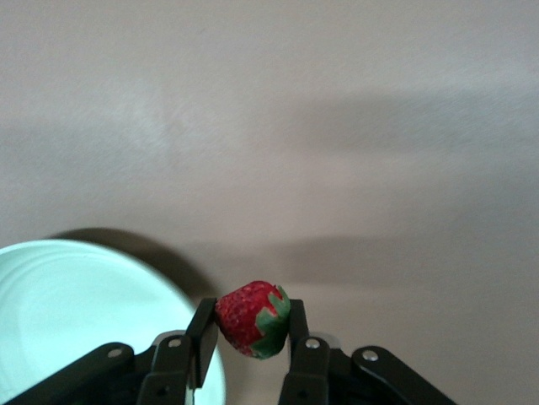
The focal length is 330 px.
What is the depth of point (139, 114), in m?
0.202
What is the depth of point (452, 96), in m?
0.188
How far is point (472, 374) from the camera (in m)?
0.228
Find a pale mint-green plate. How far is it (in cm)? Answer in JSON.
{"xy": [76, 312], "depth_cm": 23.2}
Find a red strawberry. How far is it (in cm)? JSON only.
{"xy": [251, 319], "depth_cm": 13.1}
